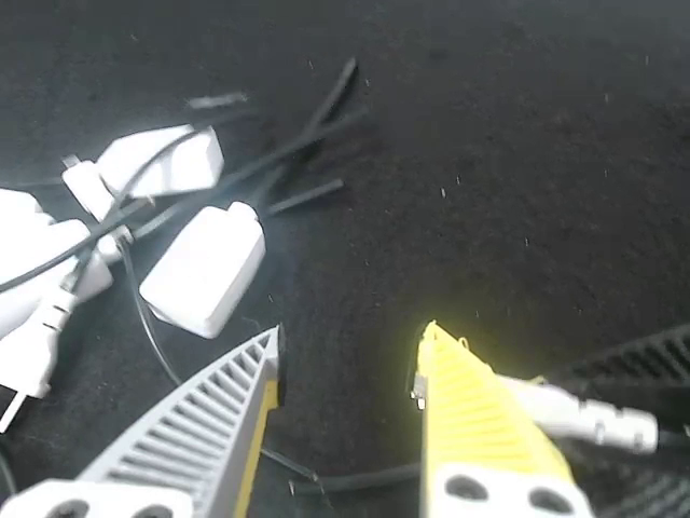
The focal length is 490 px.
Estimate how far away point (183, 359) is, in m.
0.189
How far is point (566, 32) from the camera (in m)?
0.303
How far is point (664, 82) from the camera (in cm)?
27.7
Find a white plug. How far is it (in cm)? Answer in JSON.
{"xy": [202, 275], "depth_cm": 18.5}
